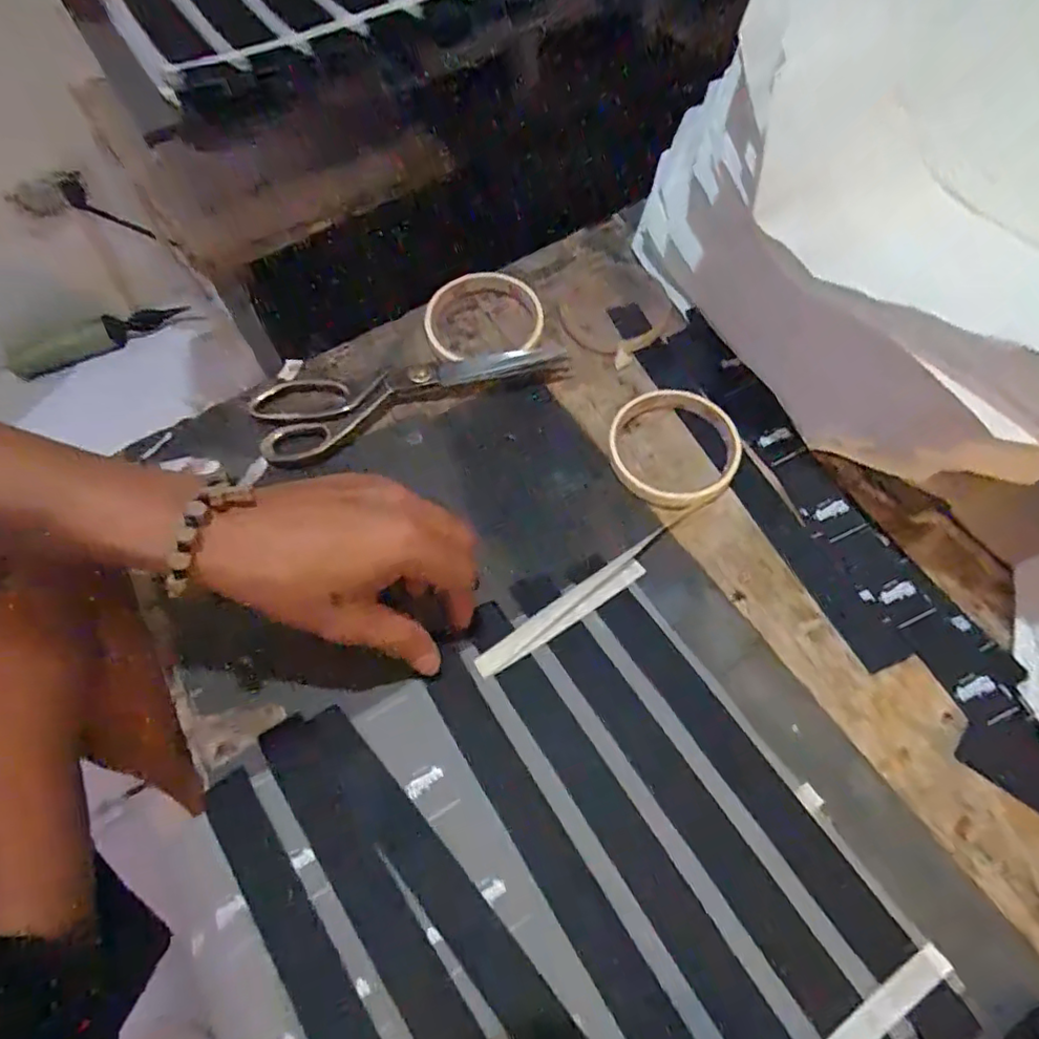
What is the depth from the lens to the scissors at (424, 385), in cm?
44.7
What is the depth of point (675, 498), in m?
0.415
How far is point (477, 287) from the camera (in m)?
0.477
